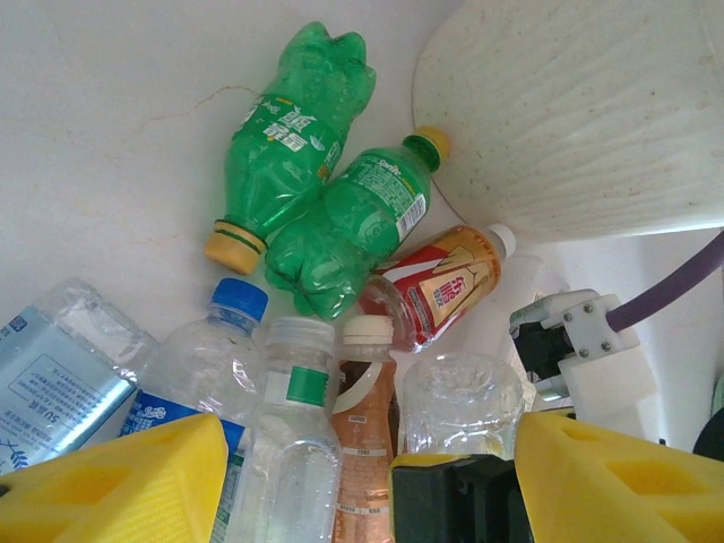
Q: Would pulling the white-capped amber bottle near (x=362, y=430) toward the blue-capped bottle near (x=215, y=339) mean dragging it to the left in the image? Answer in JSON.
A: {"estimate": "yes"}
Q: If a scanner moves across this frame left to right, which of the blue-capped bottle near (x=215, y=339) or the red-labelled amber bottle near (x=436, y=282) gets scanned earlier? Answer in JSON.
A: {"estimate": "the blue-capped bottle"}
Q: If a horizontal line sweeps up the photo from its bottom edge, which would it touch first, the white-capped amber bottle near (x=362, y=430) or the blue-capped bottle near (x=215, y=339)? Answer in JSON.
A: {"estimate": "the white-capped amber bottle"}
